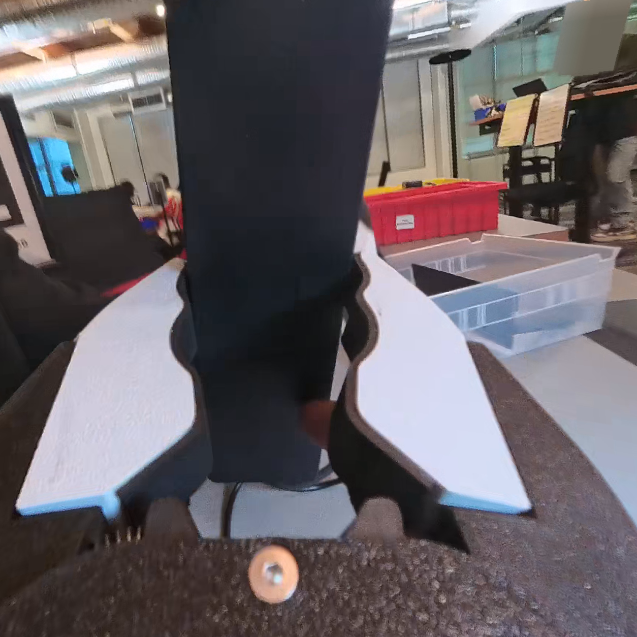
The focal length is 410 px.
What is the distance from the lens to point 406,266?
0.65 meters

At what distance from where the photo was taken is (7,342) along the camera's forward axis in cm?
35.7

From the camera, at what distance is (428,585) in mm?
53

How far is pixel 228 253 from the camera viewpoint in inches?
4.16

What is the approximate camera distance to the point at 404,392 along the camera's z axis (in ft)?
0.27

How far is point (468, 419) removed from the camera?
79 mm

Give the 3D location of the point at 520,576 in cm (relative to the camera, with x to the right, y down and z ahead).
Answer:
(2.5, 3.3, 5.9)

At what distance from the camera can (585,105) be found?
296.7 centimetres

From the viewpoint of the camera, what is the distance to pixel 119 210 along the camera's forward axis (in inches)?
49.16

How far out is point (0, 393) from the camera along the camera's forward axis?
33.9cm
